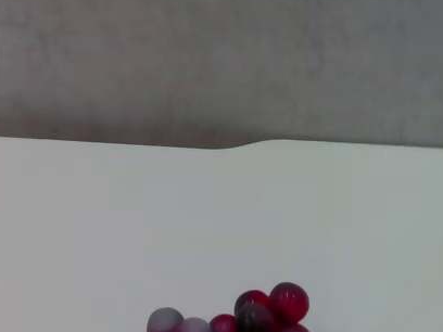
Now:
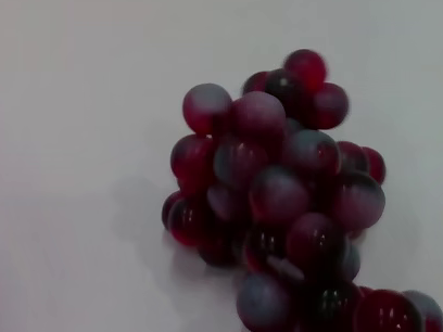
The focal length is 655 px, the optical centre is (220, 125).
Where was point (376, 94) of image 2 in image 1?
[324, 302]
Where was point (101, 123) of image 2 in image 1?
out of view
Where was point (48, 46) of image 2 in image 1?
[35, 295]
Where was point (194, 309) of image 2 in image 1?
out of view
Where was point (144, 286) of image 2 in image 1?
out of view
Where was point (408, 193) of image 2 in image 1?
out of view
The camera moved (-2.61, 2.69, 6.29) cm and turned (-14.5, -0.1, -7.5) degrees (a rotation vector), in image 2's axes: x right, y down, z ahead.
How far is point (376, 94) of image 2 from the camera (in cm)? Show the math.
Same point in image 1: (324, 302)
Lens distortion: small
Corrected for the turn = (324, 302) rotated by (14.5, 0.1, 7.5) degrees = (309, 144)
Parallax in x = 309 − 376 = -67 px
Pixels from centre = 309 − 220 = 89 px
Depth = (focal length × move right − pixels from centre × move ahead) ÷ parallax = (655 × (-2.61) − 89 × 6.29) ÷ (-67) = (-1709.55 − 559.81) ÷ (-67) = -2269.36 ÷ (-67) = 33.9 cm
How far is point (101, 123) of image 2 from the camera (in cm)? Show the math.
Same point in image 1: out of view, so can't triangulate
Depth by eye ≈ 30.9 cm
